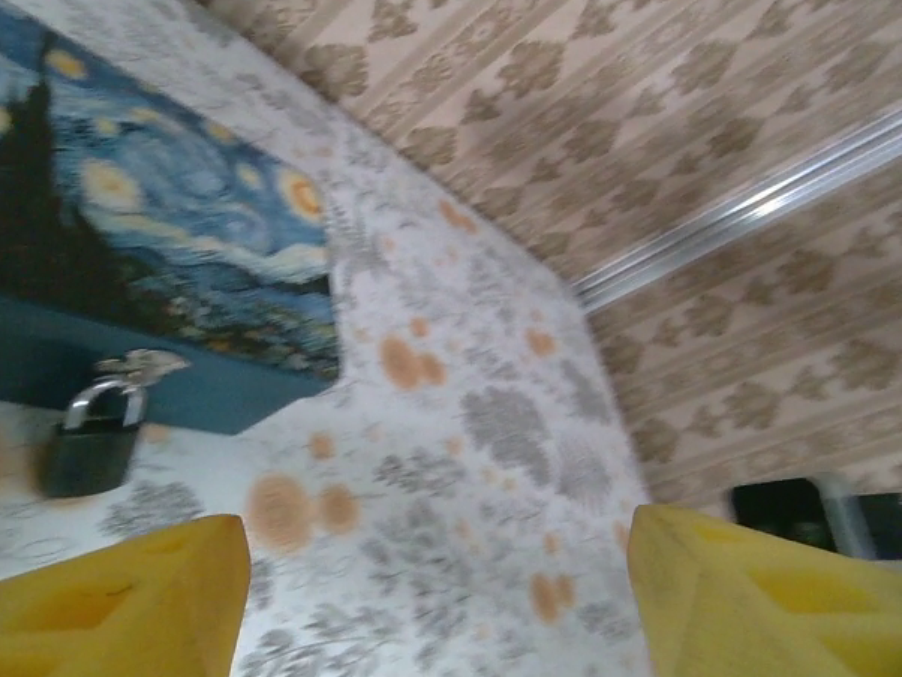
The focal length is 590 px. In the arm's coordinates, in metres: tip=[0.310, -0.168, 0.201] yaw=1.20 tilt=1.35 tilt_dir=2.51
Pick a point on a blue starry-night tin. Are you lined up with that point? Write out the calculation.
Blue starry-night tin: pixel (123, 235)
Where the gripper would land, going straight down: below the image
Gap right in the image ≈ -0.048 m
Gap up in the image ≈ 0.132 m
Image right, in the arm's axes = (cos(yaw), sin(yaw)) = (cos(1.20), sin(1.20)) = (0.362, 0.932)
Image up, in the arm's axes = (-sin(yaw), cos(yaw)) = (-0.932, 0.362)
Move = gap right * image right + gap up * image up = -0.048 * (0.362, 0.932) + 0.132 * (-0.932, 0.362) = (-0.140, 0.003) m
New position = tip + move = (0.310, -0.168) + (-0.140, 0.003) = (0.170, -0.165) m
Length of the move = sqrt((-0.140)^2 + 0.003^2) = 0.140 m
Lined up (within 0.02 m)? 0.140 >= 0.02, so no
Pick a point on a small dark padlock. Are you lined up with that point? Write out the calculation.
Small dark padlock: pixel (89, 448)
Where the gripper would land, going straight down: below the image
Gap right in the image ≈ -0.016 m
Gap up in the image ≈ 0.079 m
Image right, in the arm's axes = (cos(yaw), sin(yaw)) = (cos(1.20), sin(1.20)) = (0.362, 0.932)
Image up, in the arm's axes = (-sin(yaw), cos(yaw)) = (-0.932, 0.362)
Move = gap right * image right + gap up * image up = -0.016 * (0.362, 0.932) + 0.079 * (-0.932, 0.362) = (-0.079, 0.014) m
New position = tip + move = (0.310, -0.168) + (-0.079, 0.014) = (0.231, -0.154) m
Length of the move = sqrt((-0.079)^2 + 0.014^2) = 0.080 m
Lined up (within 0.02 m)? 0.080 >= 0.02, so no
